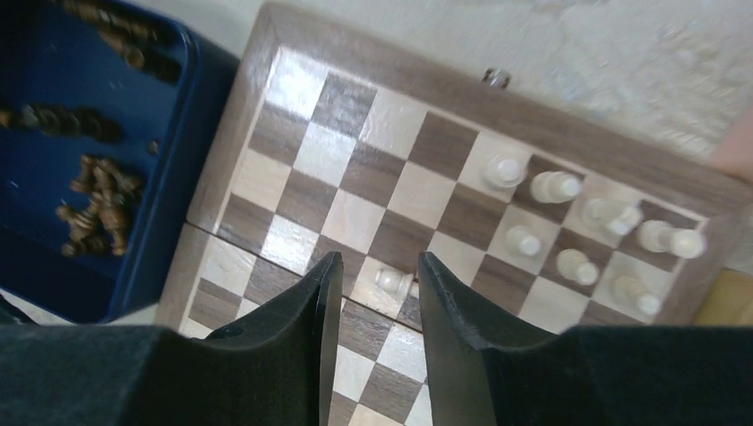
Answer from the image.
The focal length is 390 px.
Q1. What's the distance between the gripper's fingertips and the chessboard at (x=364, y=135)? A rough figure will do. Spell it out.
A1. Four inches

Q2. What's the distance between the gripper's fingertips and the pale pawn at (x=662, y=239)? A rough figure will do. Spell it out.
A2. Six inches

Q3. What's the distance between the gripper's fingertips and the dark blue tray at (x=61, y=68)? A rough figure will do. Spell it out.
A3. Eleven inches

